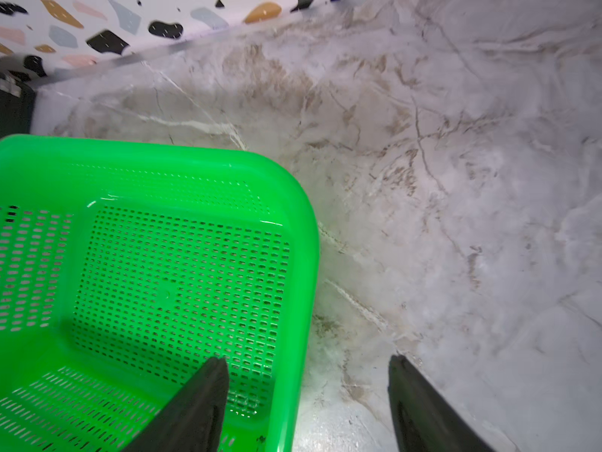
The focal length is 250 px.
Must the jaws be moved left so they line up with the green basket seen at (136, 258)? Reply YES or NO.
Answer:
YES.
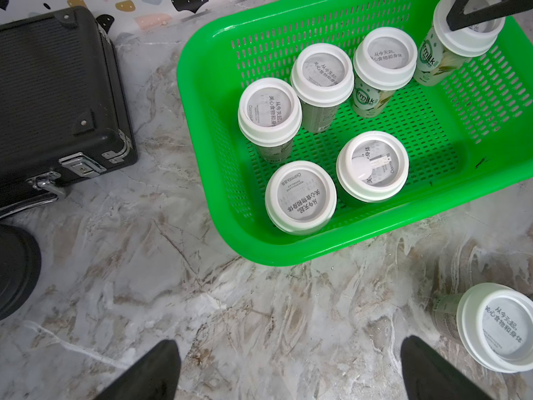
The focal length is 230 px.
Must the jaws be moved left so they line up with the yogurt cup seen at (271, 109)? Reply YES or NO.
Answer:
YES.
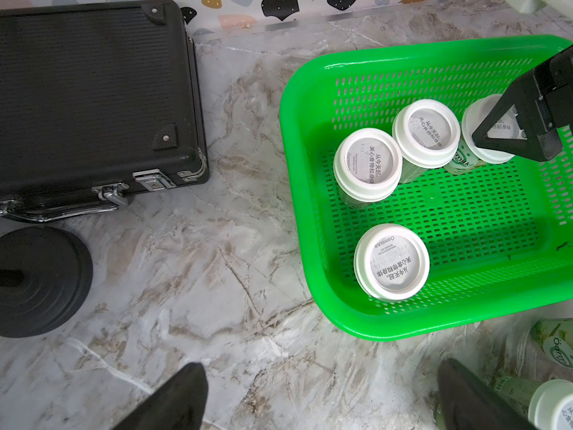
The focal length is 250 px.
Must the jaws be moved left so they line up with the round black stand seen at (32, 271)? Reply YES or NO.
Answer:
YES.
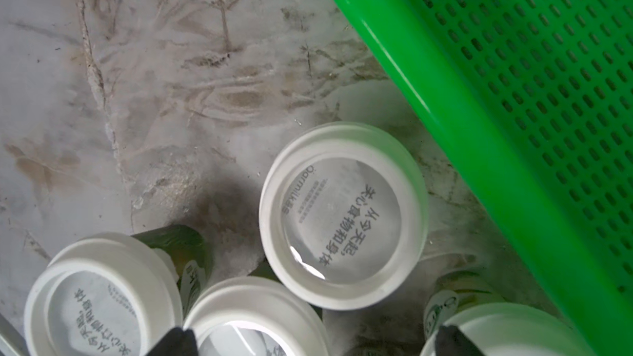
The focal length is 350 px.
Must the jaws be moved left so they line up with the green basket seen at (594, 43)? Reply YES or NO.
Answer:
NO.
